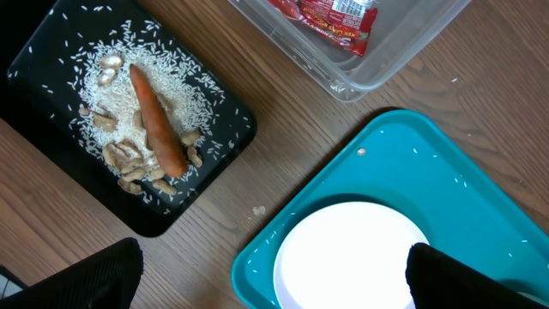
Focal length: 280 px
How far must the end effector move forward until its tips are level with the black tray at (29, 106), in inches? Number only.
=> 9.4
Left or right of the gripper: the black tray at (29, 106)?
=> left
